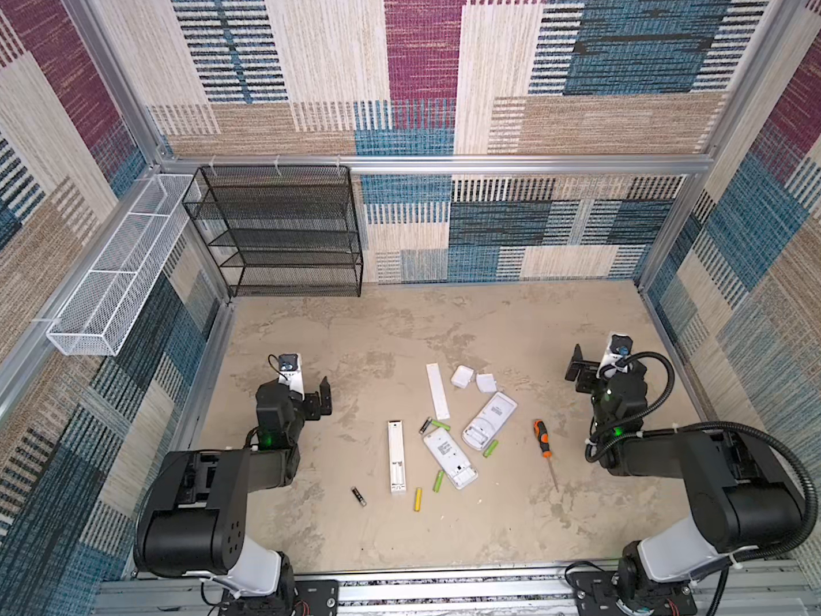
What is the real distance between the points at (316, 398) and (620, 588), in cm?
62.9
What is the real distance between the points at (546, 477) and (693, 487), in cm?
40.7
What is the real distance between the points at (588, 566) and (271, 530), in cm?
57.8
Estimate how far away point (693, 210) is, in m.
1.069
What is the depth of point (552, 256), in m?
1.235
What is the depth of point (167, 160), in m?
0.937
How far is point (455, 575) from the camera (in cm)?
79.7
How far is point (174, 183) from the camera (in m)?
0.948
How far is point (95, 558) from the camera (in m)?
0.753
